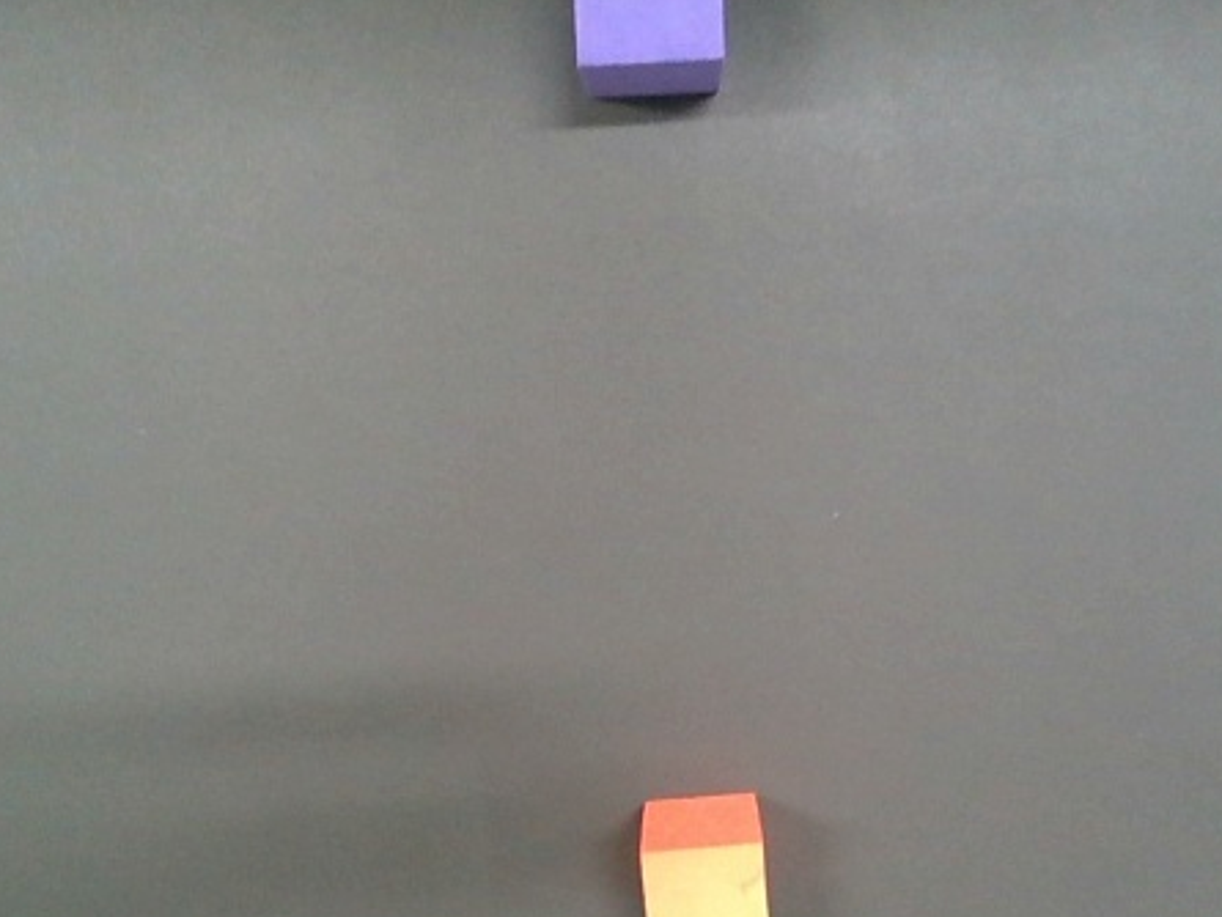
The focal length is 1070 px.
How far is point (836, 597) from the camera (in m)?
0.552
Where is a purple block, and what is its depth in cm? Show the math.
Location: (652, 39)
Edge pixels: (578, 20), (723, 20)
Size in the image = 723 − 578 = 145 px
True size ≈ 6.1 cm
Depth = focal length × true size / size in the image = 1070 × 6.1 / 145 = 45.0 cm
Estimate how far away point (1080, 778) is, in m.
0.572
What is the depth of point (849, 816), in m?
0.581
